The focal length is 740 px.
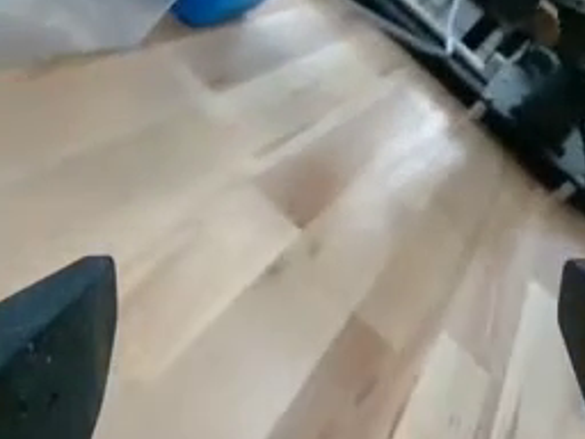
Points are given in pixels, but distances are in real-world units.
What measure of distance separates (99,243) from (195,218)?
2.16 inches

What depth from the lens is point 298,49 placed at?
52.0cm

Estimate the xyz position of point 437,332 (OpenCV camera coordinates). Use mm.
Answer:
(74, 57, 385)

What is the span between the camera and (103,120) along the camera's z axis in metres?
0.330

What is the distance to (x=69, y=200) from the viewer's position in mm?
285

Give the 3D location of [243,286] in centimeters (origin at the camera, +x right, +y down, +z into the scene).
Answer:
(-2.1, 2.8, 31.4)

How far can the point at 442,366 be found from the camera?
366mm

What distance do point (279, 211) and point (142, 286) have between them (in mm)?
107

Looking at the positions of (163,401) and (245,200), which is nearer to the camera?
(163,401)

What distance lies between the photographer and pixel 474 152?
599 mm

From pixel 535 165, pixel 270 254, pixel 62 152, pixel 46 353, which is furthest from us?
pixel 535 165

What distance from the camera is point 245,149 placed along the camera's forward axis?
0.387 m

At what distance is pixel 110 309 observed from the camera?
0.345 feet

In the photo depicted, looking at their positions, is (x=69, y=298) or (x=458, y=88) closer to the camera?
(x=69, y=298)

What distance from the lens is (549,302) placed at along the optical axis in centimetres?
49.2

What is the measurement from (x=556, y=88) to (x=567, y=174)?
0.082 metres

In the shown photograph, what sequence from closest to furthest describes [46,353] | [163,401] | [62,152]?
[46,353] → [163,401] → [62,152]

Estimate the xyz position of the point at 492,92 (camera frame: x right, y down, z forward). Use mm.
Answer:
(190, -121, 703)

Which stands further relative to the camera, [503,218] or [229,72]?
[503,218]

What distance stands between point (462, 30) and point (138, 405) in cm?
66.2

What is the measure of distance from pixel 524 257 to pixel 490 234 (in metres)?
0.030

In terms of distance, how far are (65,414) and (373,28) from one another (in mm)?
607

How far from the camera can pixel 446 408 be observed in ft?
1.135
